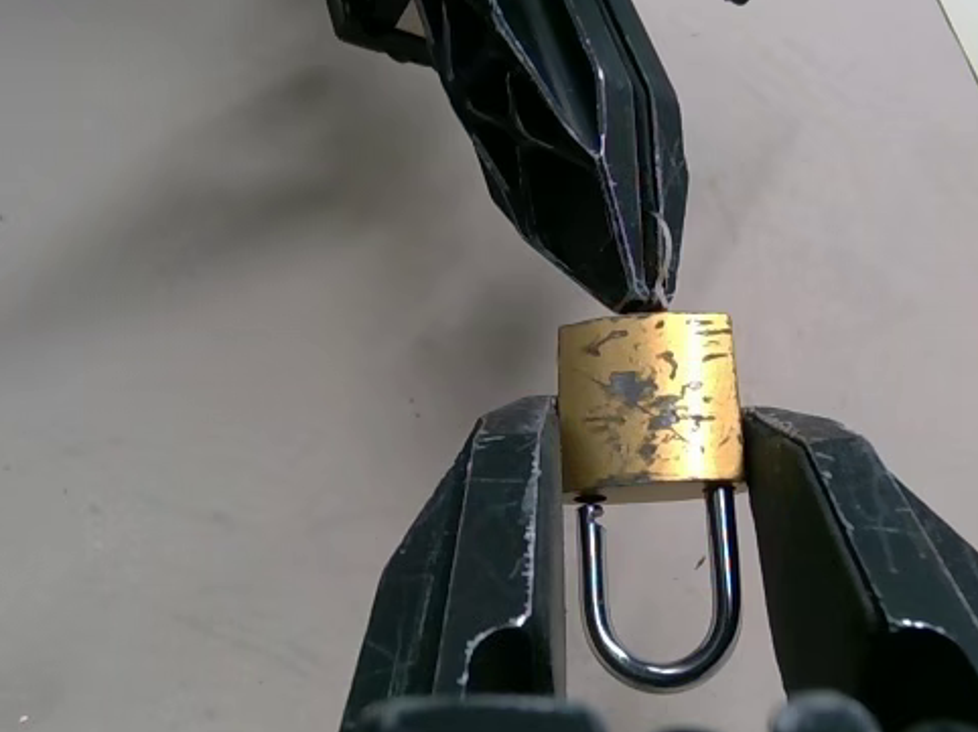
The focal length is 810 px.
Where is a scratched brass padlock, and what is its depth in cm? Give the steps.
Pixel: (650, 418)
Edge pixels: (643, 316), (669, 688)
Apparent span = √((669 − 643)² + (688 − 316)²) = 373 px
Real span ≈ 4.9 cm
Distance from the camera = focal length × real span / apparent span = 810 × 4.9 / 373 = 10.6 cm
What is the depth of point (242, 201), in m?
0.175
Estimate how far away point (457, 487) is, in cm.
7.9
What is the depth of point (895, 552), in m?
0.068
